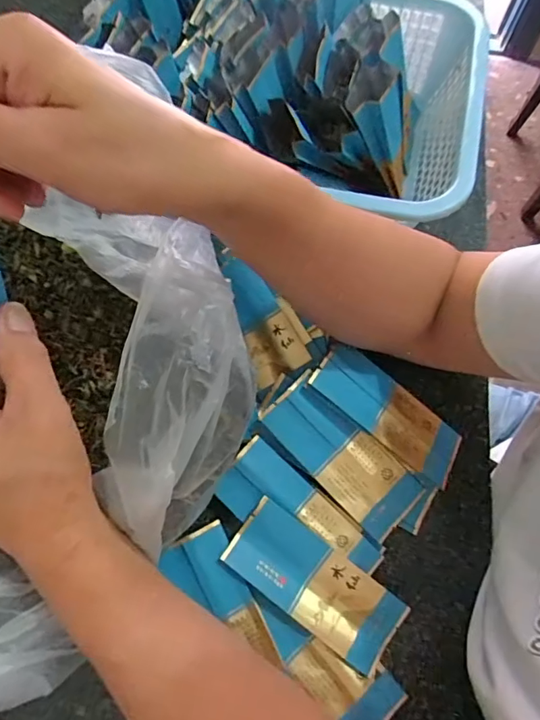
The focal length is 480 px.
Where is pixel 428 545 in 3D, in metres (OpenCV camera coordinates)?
(0.119, 0.140, 0.366)

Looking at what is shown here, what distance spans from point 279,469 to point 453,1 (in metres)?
0.453

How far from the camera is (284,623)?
34.1cm

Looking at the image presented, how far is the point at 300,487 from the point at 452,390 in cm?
15.1

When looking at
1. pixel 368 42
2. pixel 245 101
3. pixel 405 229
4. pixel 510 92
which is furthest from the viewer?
pixel 510 92

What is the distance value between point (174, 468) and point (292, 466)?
146 millimetres

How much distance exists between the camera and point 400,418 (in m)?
0.374

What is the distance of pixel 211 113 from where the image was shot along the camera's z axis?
36.6 centimetres

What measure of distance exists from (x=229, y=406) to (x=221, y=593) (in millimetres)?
147

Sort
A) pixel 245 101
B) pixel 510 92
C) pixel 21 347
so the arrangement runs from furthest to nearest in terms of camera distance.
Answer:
pixel 510 92 > pixel 245 101 > pixel 21 347

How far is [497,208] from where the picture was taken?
4.660 feet

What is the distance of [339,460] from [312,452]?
0.021m

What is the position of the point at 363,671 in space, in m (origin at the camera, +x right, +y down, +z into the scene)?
(0.064, 0.214, 0.333)

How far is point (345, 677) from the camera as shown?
1.092 feet

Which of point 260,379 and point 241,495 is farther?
point 260,379

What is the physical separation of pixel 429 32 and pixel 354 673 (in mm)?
563

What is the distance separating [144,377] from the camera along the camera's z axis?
0.765ft

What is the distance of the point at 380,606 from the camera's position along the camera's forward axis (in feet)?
1.134

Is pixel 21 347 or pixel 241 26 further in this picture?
pixel 241 26

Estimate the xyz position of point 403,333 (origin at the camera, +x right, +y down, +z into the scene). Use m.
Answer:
(0.095, -0.019, 0.345)

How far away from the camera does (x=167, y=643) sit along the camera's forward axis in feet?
0.767

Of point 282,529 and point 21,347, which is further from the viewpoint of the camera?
point 282,529

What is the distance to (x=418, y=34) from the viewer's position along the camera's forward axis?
0.480 m
